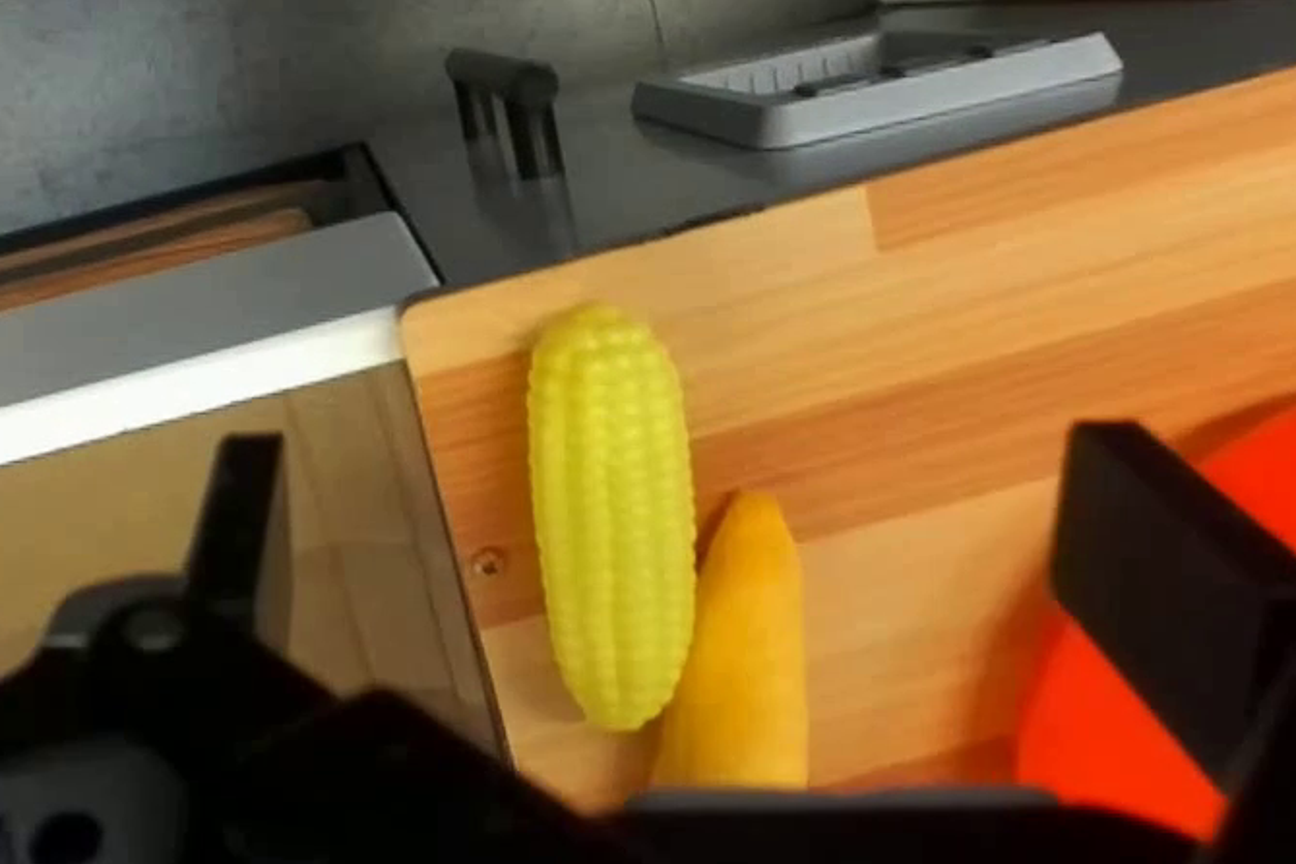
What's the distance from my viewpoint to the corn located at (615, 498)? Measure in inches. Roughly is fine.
The camera sees the corn located at (615, 498) at a depth of 11 inches.
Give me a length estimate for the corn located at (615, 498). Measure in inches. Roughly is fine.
A ruler laid along the corn located at (615, 498) would read about 4 inches.
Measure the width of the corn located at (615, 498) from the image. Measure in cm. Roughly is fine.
The estimated width of the corn located at (615, 498) is 3 centimetres.
